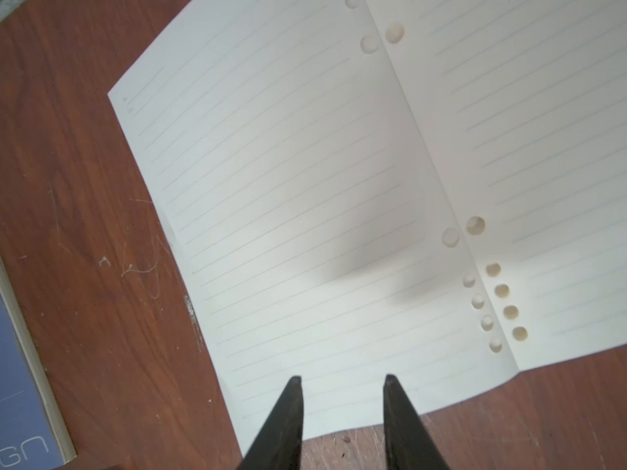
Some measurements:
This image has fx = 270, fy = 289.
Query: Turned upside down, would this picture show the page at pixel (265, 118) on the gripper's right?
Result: Yes.
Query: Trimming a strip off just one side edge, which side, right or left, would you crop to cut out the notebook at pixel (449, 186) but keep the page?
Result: Right.
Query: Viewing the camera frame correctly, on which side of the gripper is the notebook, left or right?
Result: Right.
